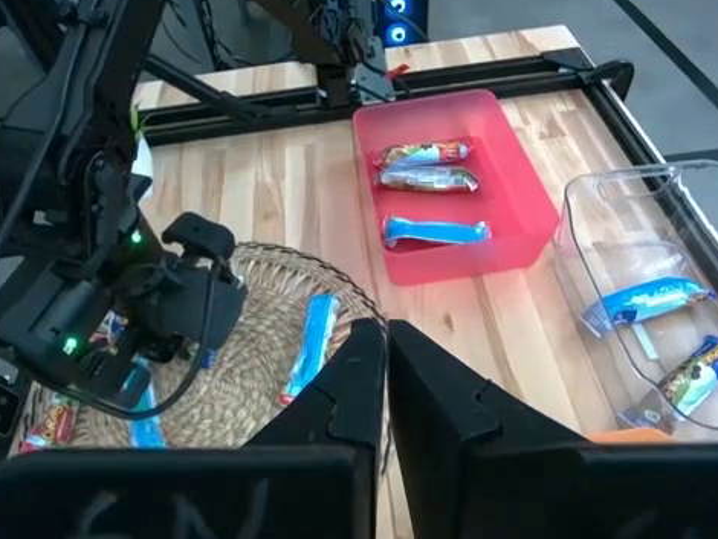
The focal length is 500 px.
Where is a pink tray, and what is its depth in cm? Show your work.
Position in the image: (509, 202)
Edge pixels: (373, 198), (535, 173)
Apparent span = √((535 − 373)² + (198 − 173)²) = 164 px
True span ≈ 19.4 cm
Distance from the camera = focal length × true span ÷ apparent span = 500 × 19.4 ÷ 164 = 59.1 cm
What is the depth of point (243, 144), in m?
0.737
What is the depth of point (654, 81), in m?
2.117
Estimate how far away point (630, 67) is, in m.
0.704
